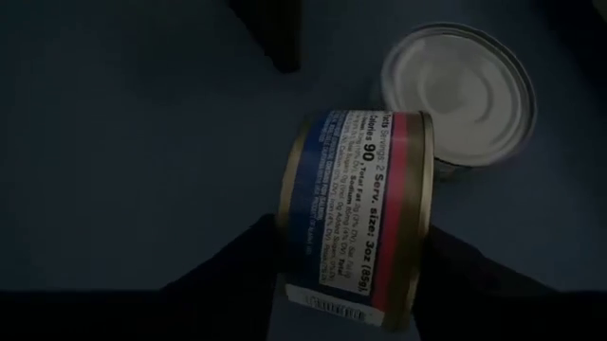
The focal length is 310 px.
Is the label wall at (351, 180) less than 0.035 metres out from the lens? No
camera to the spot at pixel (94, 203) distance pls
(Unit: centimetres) 16.6 centimetres
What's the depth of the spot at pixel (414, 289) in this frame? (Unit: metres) 0.082 metres
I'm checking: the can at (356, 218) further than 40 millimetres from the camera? Yes
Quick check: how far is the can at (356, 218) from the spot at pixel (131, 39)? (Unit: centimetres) 19.5 centimetres
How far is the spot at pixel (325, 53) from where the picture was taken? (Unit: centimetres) 20.4 centimetres
